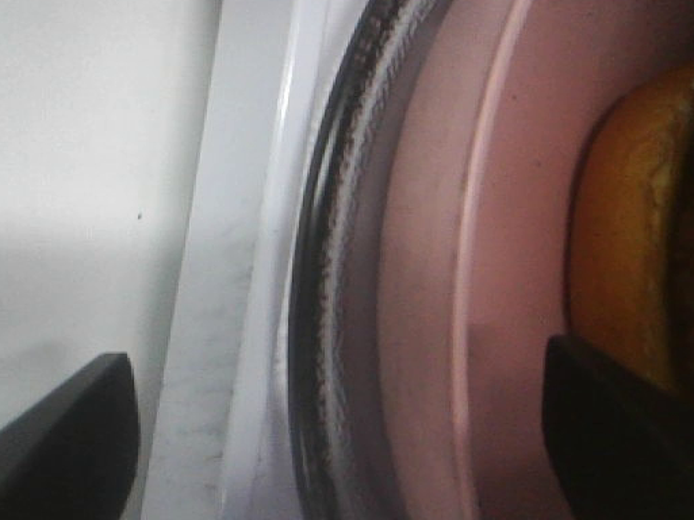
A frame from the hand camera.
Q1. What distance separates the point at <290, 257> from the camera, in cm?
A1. ~13.0 cm

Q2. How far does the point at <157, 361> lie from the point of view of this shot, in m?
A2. ~0.173 m

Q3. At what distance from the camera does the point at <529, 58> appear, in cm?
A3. ~16.0 cm

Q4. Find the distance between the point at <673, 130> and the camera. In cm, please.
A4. ~16.3 cm

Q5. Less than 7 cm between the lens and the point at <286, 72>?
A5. no

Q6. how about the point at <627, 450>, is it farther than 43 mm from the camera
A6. yes

